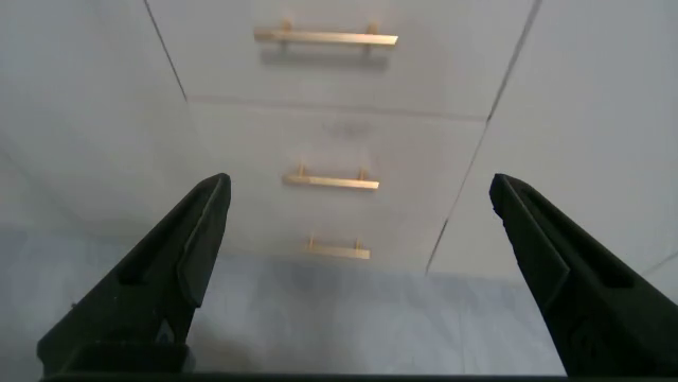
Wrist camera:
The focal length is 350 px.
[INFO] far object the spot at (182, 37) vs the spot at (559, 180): spot at (559, 180)
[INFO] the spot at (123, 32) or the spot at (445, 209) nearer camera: spot at (123, 32)
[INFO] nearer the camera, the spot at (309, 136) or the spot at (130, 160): spot at (309, 136)
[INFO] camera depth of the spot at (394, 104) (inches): 15.7
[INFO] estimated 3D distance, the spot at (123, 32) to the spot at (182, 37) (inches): 2.6
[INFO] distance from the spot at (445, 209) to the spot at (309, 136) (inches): 10.1
